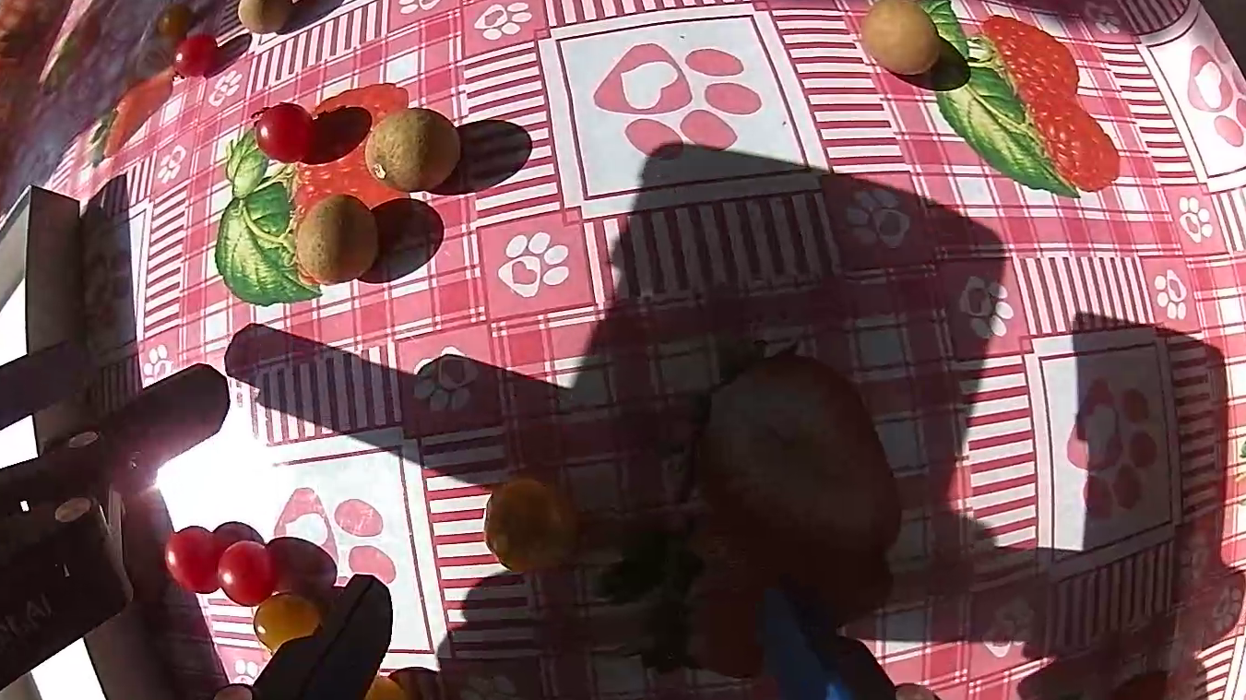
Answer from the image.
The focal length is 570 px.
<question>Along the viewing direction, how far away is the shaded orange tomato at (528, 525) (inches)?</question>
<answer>5.2 in.</answer>
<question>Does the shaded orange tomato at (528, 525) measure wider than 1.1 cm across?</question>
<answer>Yep.</answer>
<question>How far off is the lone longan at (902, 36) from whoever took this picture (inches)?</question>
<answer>4.4 in.</answer>
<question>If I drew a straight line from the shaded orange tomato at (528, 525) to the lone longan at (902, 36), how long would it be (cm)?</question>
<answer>17.2 cm.</answer>
